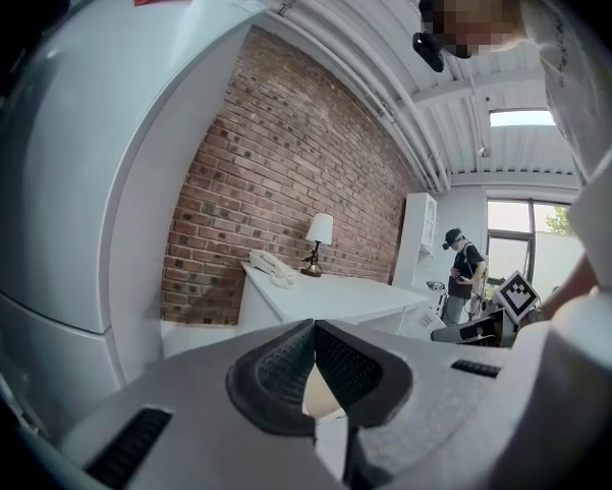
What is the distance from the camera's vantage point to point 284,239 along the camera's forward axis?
3.049ft

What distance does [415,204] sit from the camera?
5.334ft

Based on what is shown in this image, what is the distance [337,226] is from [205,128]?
1016mm

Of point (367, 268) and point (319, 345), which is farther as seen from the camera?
point (367, 268)

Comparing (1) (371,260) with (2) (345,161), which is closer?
(2) (345,161)

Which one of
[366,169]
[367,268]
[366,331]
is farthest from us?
[367,268]

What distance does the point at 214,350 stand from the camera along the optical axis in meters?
0.063

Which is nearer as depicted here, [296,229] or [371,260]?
[296,229]

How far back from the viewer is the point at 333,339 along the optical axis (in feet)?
0.273

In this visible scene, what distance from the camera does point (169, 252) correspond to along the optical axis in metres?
0.594

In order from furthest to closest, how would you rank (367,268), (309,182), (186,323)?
1. (367,268)
2. (309,182)
3. (186,323)

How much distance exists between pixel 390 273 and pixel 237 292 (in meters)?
1.733

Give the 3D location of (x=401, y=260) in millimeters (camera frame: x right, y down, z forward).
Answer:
(1139, 182, 1648)

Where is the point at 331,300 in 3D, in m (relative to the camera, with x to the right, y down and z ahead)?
(0.089, 0.193, 0.516)

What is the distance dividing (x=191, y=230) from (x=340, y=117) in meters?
1.379

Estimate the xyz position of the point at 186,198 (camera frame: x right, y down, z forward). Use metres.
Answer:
(-0.567, -0.223, 0.615)

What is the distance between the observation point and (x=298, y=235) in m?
0.982

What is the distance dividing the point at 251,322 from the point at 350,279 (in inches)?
32.26

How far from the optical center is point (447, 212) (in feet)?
7.018

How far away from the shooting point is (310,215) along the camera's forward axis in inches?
39.85

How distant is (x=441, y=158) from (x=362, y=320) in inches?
117.55

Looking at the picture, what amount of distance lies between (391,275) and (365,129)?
1700 mm

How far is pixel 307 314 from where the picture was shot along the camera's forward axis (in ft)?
1.154
